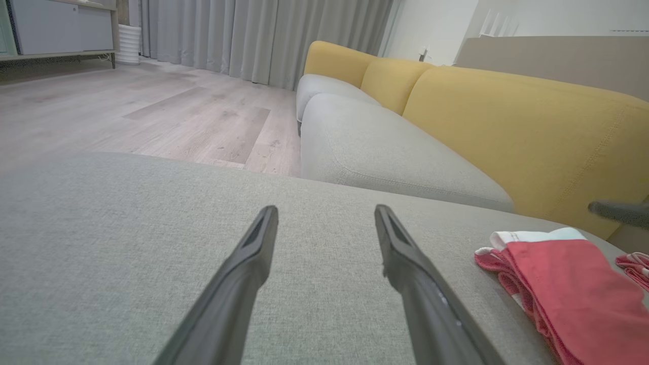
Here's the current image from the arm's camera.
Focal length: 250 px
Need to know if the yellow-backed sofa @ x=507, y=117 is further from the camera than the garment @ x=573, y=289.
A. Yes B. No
A
